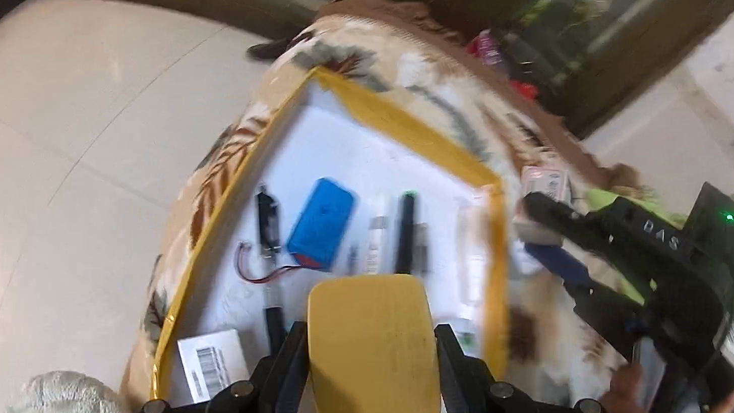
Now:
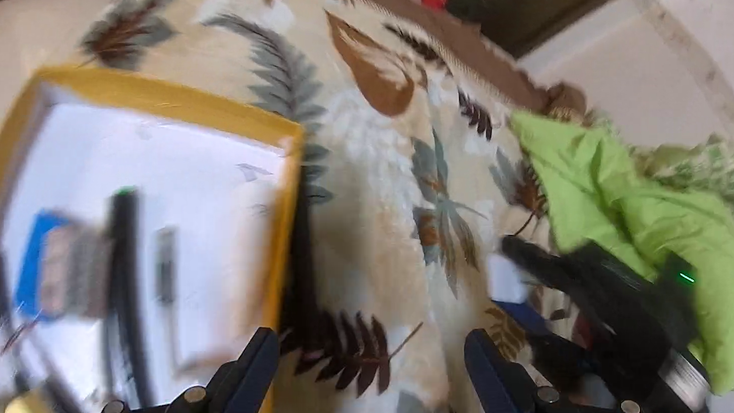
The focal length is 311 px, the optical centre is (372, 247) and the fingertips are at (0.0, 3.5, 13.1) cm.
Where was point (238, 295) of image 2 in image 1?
[471, 278]
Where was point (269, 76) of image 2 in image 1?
[463, 142]
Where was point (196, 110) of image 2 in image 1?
[438, 152]
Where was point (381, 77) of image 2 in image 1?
[519, 155]
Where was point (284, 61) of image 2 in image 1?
[467, 132]
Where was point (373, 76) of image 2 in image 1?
[513, 153]
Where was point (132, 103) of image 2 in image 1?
[391, 131]
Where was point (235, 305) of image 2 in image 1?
[468, 284]
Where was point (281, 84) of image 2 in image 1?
[470, 149]
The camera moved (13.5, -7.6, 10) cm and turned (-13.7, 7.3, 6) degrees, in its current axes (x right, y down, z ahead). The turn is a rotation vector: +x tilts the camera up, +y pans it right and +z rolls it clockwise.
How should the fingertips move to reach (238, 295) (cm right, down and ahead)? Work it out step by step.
In image 1: (471, 278)
Lens distortion: too large to triangulate
Estimated depth ≈ 17.5 cm
Right of the camera ≈ -8.2 cm
Down from the camera ≈ 2.9 cm
Offset = (right, down, depth) - fingertips = (-8.2, 2.9, 17.5) - (0.0, 3.5, 13.1) = (-8.2, -0.6, 4.4) cm
Between the fingers? no
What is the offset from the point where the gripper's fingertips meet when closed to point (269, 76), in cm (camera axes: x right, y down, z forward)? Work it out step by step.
In image 1: (463, 142)
Lens distortion: too large to triangulate
Estimated depth ≈ 22.1 cm
Right of the camera ≈ -8.6 cm
Down from the camera ≈ -14.2 cm
Offset = (right, down, depth) - fingertips = (-8.6, -14.2, 22.1) - (0.0, 3.5, 13.1) = (-8.6, -17.7, 9.0) cm
Between the fingers? no
